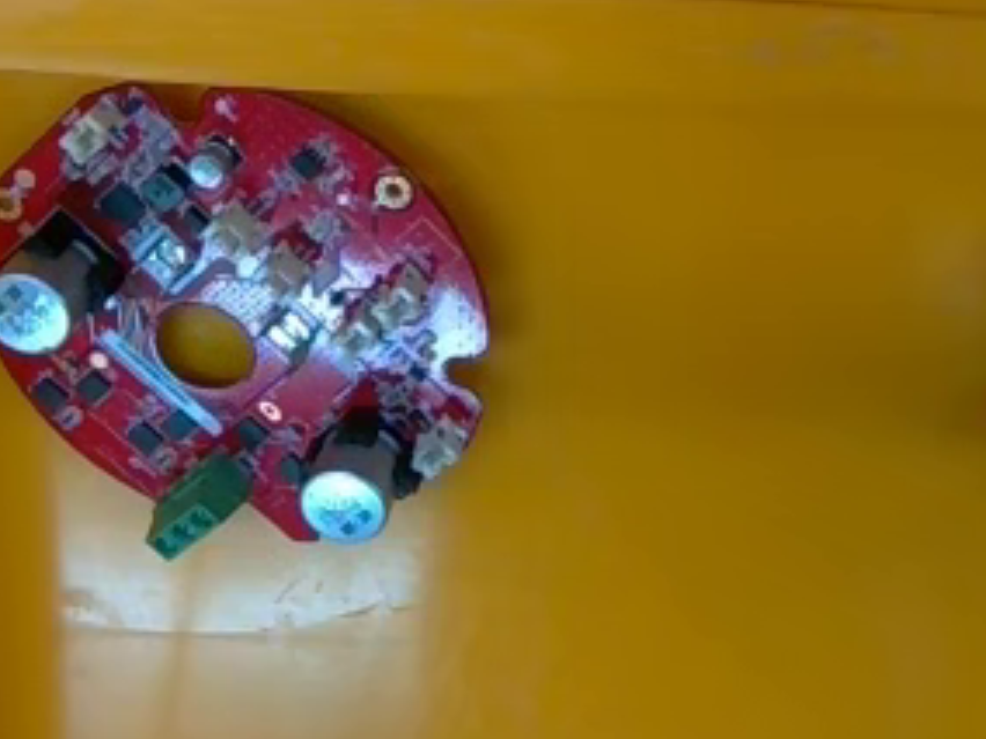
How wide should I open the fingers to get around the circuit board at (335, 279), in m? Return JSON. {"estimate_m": 0.089}
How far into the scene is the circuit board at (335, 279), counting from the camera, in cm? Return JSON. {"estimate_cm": 24.0}
